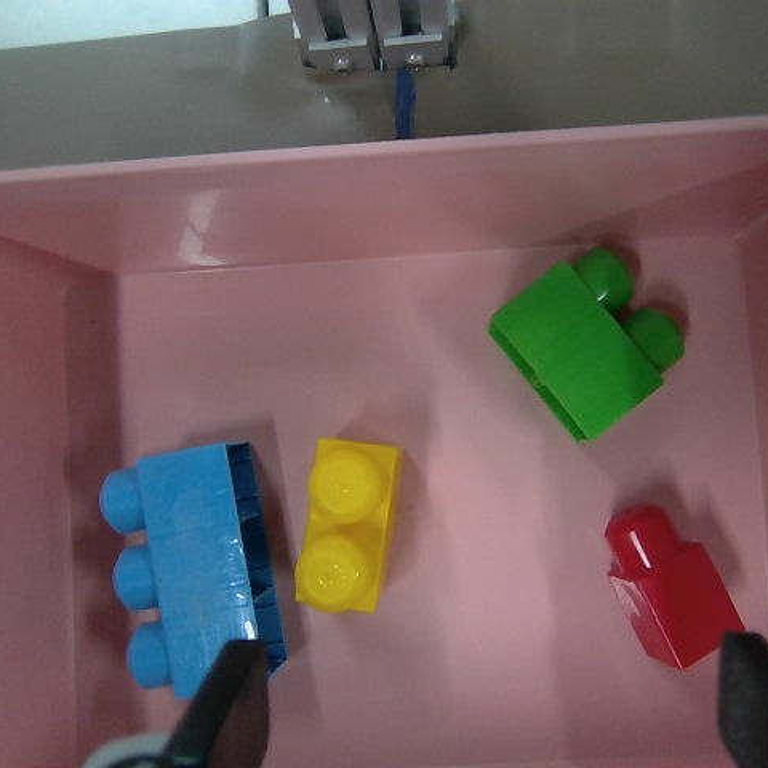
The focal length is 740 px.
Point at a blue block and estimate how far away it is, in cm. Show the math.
Location: (200, 568)
Edges: (113, 585), (270, 559)
Size in the image = sqrt((270 - 113)^2 + (585 - 559)^2) = 159 px
Actual size: about 6.2 cm
Depth = focal length * actual size / size in the image = 740 * 6.2 / 159 = 28.9 cm
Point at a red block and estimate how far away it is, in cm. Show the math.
Location: (671, 591)
Edges: (627, 509), (704, 655)
Size in the image = sqrt((704 - 627)^2 + (655 - 509)^2) = 165 px
Actual size: about 6.2 cm
Depth = focal length * actual size / size in the image = 740 * 6.2 / 165 = 27.8 cm
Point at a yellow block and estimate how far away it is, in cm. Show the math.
Location: (354, 479)
Edges: (335, 611), (360, 443)
Size in the image = sqrt((360 - 335)^2 + (611 - 443)^2) = 170 px
Actual size: about 6.3 cm
Depth = focal length * actual size / size in the image = 740 * 6.3 / 170 = 27.4 cm
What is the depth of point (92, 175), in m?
0.233
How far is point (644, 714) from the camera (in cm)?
31.4
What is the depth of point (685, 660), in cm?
27.8
